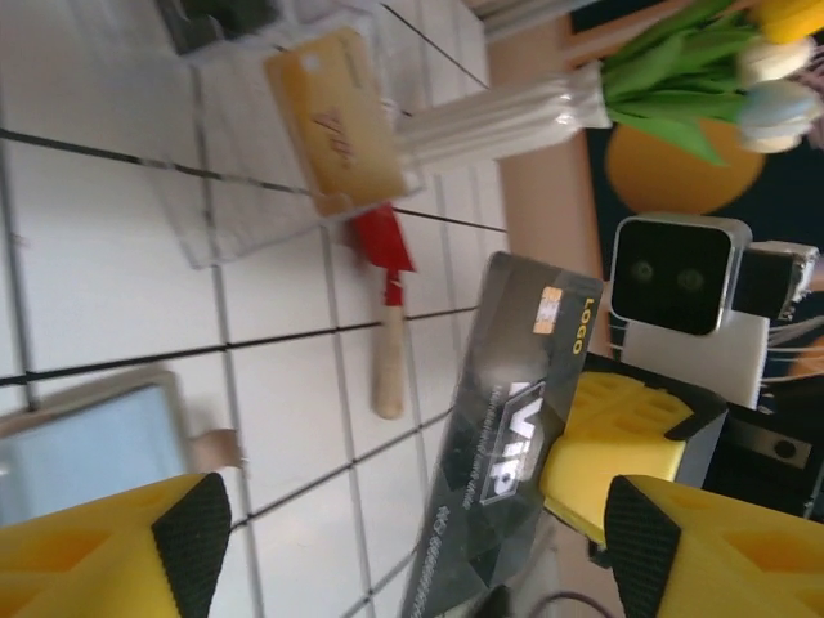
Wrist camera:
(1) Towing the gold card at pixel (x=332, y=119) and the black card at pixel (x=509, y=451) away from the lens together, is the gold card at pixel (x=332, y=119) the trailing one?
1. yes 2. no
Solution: 2
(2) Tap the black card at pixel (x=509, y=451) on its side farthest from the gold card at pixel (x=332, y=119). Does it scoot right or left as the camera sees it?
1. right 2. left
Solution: 2
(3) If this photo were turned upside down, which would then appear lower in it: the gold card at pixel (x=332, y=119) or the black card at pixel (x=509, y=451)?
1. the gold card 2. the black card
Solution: 1
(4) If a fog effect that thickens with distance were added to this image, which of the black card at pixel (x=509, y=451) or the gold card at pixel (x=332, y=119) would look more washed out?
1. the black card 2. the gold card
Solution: 2
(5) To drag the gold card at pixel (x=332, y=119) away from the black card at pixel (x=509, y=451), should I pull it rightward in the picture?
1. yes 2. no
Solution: 2
